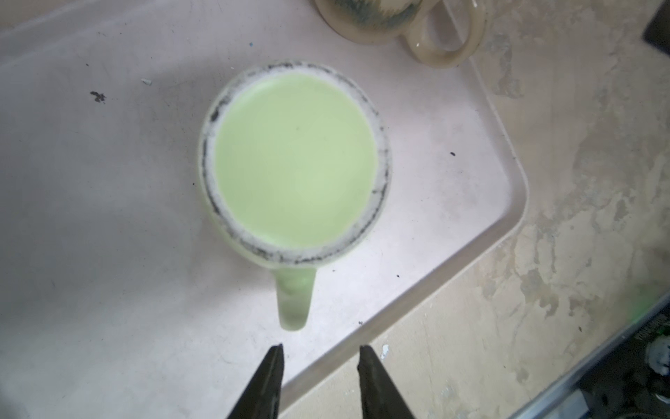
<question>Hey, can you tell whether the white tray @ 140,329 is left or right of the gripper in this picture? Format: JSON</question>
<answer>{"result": "left"}</answer>
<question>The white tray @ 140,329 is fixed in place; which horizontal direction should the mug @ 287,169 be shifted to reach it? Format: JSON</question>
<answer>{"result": "left"}</answer>
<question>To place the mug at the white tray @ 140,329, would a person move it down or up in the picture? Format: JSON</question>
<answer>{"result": "down"}</answer>
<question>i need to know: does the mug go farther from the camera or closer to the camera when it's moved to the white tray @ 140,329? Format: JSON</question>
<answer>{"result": "farther"}</answer>
